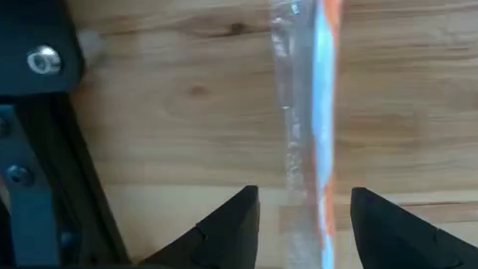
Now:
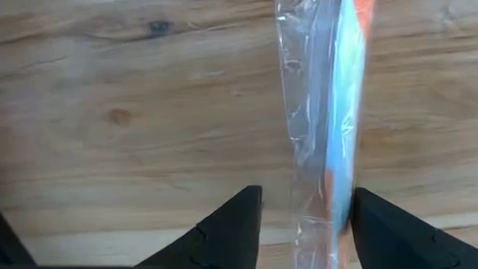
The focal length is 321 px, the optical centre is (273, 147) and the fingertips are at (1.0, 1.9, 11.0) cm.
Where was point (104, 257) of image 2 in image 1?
[168, 207]
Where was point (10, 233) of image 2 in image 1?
[97, 181]
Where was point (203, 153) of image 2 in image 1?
[258, 124]
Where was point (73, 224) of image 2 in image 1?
[149, 177]
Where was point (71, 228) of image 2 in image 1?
[147, 180]
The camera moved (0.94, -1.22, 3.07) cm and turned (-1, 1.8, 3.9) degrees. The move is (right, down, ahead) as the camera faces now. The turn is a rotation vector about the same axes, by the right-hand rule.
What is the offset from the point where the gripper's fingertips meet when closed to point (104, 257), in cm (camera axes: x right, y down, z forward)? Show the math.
Match in image 1: (168, 207)
Lens distortion: small
With the camera's turn undone = (168, 207) rotated by (1, -1.8, -3.9) degrees = (161, 209)
Disparity in x = 161 - 104 = 57 px
Pixels from centre = 161 - 273 = -112 px
Depth = (focal length * move right - pixels from centre * move ahead) / disparity = (321 * 0.94 - (-112) * 3.07) / 57 = (301.74 - (-343.84)) / 57 = 645.58 / 57 = 11.3 cm
Right of the camera = (x - centre x) * depth / focal length = (104 - 273) * 11.3 / 321 = -5.9 cm
Down from the camera = (y - centre y) * depth / focal length = (257 - 147) * 11.3 / 321 = 3.9 cm
Offset = (right, down, depth) - fingertips = (-5.9, 3.9, 11.3) - (1.0, 1.9, 11.0) = (-6.9, 2.0, 0.3) cm
Would the fingertips close on that exact spot? no
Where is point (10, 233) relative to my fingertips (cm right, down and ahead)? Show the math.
Match in image 1: (97, 181)
Lens distortion: small
With the camera's turn undone = (97, 181) rotated by (1, -1.8, -3.9) degrees = (87, 188)
Disparity in x = 87 - 10 = 77 px
Pixels from centre = 87 - 273 = -186 px
Depth = (focal length * move right - pixels from centre * move ahead) / disparity = (321 * 0.94 - (-186) * 3.07) / 77 = (301.74 - (-571.02)) / 77 = 872.76 / 77 = 11.3 cm
Right of the camera: about -9.4 cm
Down from the camera: about 3.1 cm
Offset = (right, down, depth) - fingertips = (-9.4, 3.1, 11.3) - (1.0, 1.9, 11.0) = (-10.4, 1.2, 0.3) cm
Would the fingertips close on that exact spot? no
